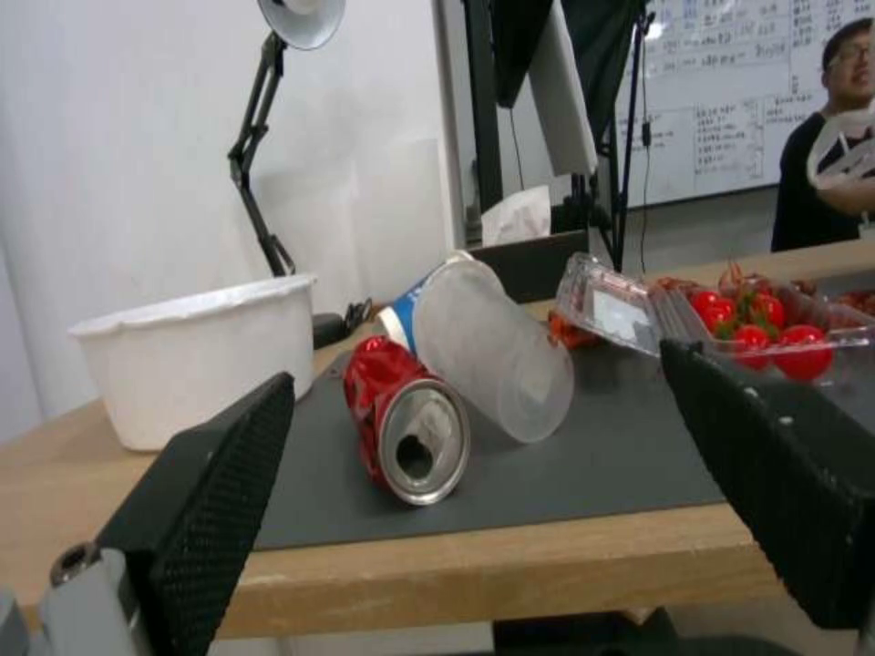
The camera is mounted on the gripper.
Q: distance between the large white bowl @ (171, 363) and the can @ (411, 417)? No need to be exact. 9 inches
Am I right that the can @ (411, 417) is wider than 5.2 inches? no
